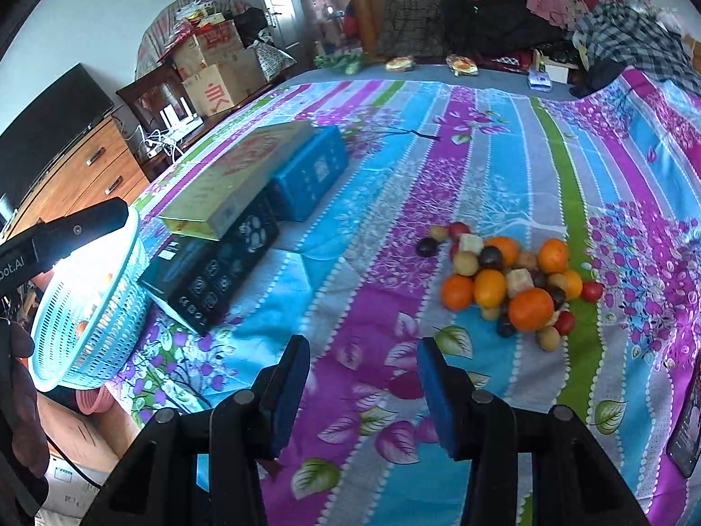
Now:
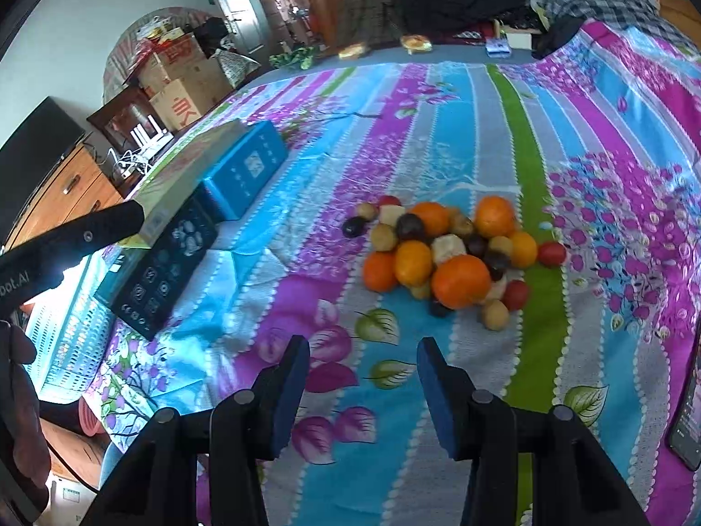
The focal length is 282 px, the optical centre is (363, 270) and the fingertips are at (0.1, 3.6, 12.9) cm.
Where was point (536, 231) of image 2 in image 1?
[579, 270]
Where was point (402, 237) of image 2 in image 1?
[483, 266]
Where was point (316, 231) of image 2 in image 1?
[389, 245]
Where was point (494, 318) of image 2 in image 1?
[549, 341]
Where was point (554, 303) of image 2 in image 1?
[591, 332]
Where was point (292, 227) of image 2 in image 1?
[364, 238]
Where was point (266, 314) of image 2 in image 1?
[343, 321]
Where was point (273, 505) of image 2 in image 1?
[347, 504]
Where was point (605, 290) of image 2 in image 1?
[629, 325]
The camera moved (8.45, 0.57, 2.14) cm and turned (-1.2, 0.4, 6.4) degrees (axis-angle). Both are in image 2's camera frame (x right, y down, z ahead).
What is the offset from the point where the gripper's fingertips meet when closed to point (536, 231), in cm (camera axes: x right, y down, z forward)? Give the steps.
In image 1: (579, 270)
Lens distortion: too large to triangulate
Depth ≈ 26.8 cm
Right of the camera ≈ 19.1 cm
Down from the camera ≈ -4.4 cm
Offset = (right, down, depth) − fingertips = (19.1, -4.4, 26.8) − (0.1, 3.6, 12.9) = (19.0, -8.0, 13.9) cm
Between the fingers? no
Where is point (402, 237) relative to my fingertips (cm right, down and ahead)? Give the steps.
In image 1: (483, 266)
Lens distortion: too large to triangulate
Depth ≈ 24.6 cm
Right of the camera = (x − centre x) × depth / focal length = (402 − 363) × 24.6 / 282 = 3.4 cm
Down from the camera = (y − centre y) × depth / focal length = (237 − 270) × 24.6 / 282 = -2.9 cm
Offset = (right, down, depth) − fingertips = (3.4, -2.9, 24.6) − (0.1, 3.6, 12.9) = (3.3, -6.5, 11.7) cm
Between the fingers? no
